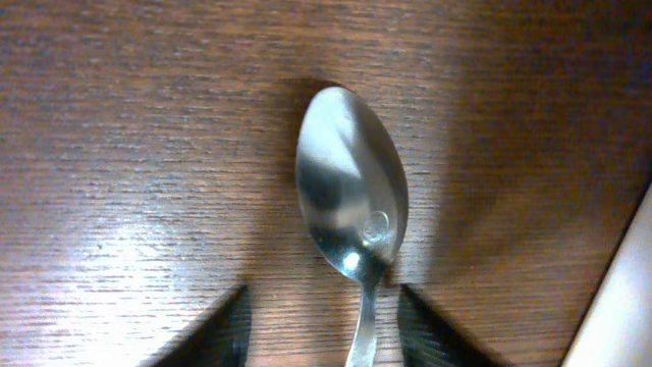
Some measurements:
The spot at 172,251 appears at a camera distance of 9.0 centimeters.
The depth at the spot at 470,66 is 7.5 centimeters.
In this image, the depth of the spot at 449,324 is roughly 6.8 centimeters.
